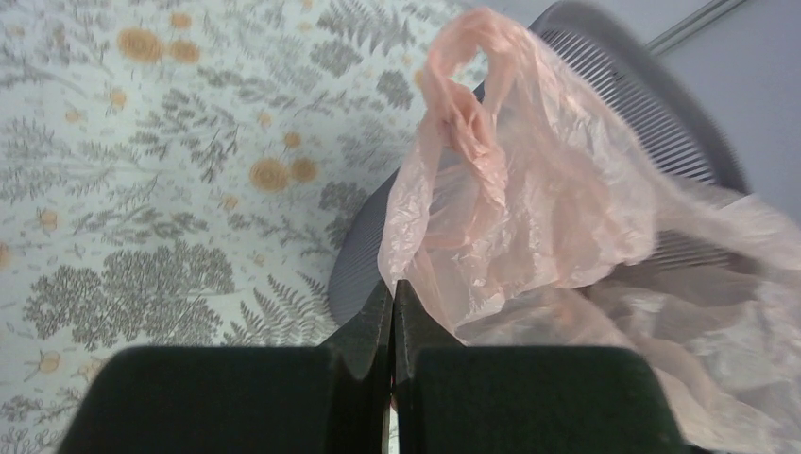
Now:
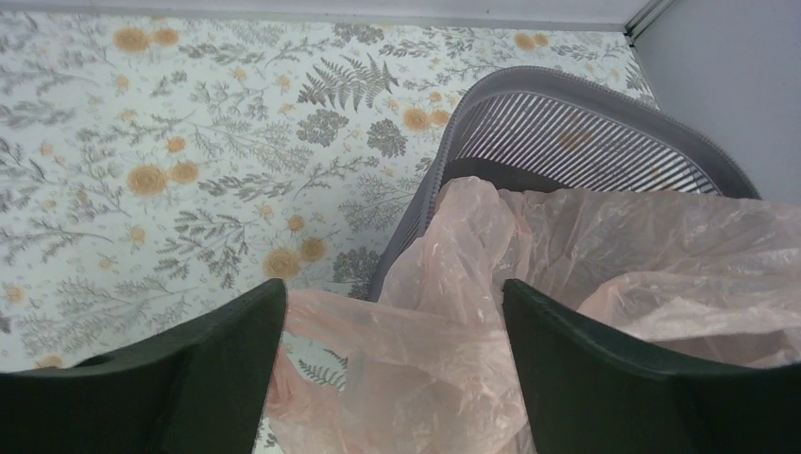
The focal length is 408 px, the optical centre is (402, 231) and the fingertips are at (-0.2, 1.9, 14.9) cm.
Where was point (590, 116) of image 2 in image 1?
[628, 82]
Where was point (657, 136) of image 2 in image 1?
[677, 117]
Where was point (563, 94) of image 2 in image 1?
[612, 51]
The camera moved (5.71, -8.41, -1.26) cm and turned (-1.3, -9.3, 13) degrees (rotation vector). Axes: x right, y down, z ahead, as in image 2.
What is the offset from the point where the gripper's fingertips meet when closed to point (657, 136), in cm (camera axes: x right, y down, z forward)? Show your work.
In image 1: (677, 117)
Lens distortion: small
Corrected for the turn = (677, 117) rotated by (1.3, 9.3, -13) degrees = (748, 15)
Disparity in y = 15 − 136 = -121 px
Pixels from centre = 15 − 231 = -216 px
Depth = (focal length × move down − pixels from centre × move ahead) / disparity = (408 × (-8.41) − (-216) × (-1.26)) / (-121) = (-3431.28 − 272.16) / (-121) = -3703.44 / (-121) = 30.6 cm
Right of the camera ≈ 19.4 cm
Down from the camera ≈ -7.2 cm
Offset = (right, down, depth) − fingertips = (19.4, -7.2, 30.6) − (-0.2, 1.9, 14.9) = (19.6, -9.1, 15.7) cm
Is that point where the fingertips would close? no
